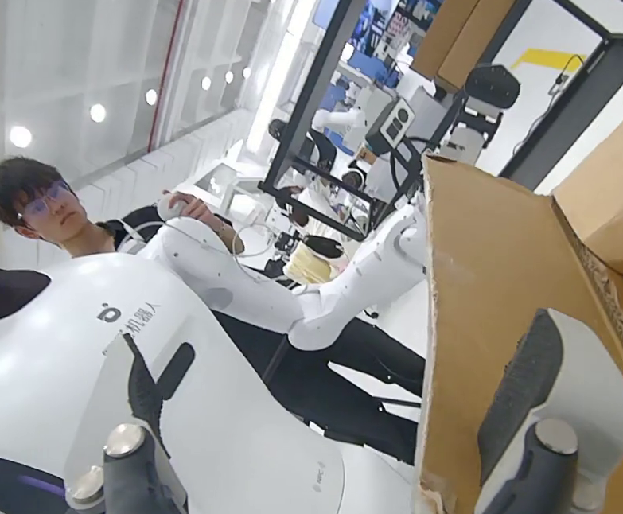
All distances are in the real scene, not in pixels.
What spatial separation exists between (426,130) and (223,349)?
761mm

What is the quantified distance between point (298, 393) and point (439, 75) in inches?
32.47

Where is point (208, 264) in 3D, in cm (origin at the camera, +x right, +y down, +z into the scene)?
(-17.1, 2.2, 65.7)

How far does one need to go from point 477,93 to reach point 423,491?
0.445m

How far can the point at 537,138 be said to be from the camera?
3.683 feet

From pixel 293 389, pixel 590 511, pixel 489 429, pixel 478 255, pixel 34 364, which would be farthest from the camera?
pixel 293 389

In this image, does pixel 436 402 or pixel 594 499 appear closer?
pixel 594 499

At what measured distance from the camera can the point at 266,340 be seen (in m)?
0.937

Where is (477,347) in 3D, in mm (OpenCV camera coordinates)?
(67, 39, 150)

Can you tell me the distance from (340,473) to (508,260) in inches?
13.45

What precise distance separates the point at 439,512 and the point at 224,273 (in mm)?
609

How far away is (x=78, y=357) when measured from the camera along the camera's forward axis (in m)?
0.344

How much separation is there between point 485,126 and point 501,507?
0.459m

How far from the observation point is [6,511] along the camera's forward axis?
281 mm

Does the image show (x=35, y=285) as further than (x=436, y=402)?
Yes

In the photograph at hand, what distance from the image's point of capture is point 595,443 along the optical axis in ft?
0.230

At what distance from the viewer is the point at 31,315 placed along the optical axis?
37.3 centimetres

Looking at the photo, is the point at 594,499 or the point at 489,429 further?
the point at 489,429

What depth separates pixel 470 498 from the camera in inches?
3.75

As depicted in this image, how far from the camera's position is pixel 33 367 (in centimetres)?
33.3

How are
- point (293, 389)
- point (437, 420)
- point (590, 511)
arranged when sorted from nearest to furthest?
1. point (590, 511)
2. point (437, 420)
3. point (293, 389)

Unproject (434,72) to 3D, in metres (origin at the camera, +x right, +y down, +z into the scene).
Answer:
(0.279, -0.411, 0.891)

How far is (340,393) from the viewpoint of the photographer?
986 mm
